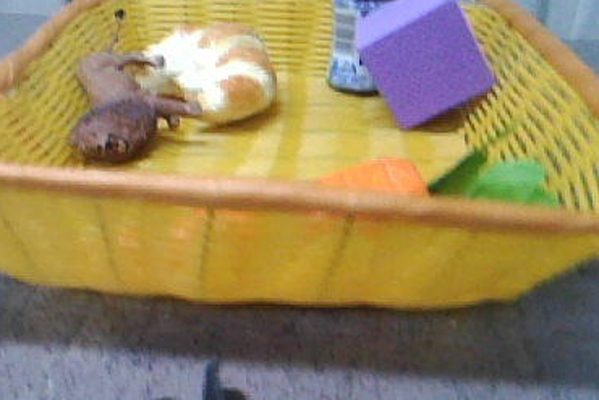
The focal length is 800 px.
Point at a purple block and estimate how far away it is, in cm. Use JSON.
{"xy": [421, 54], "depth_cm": 45.5}
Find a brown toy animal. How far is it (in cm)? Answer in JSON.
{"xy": [115, 128], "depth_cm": 43.0}
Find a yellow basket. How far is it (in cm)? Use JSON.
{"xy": [224, 217], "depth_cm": 26.4}
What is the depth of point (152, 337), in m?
0.318
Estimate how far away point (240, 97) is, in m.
0.479
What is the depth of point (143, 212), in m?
0.267
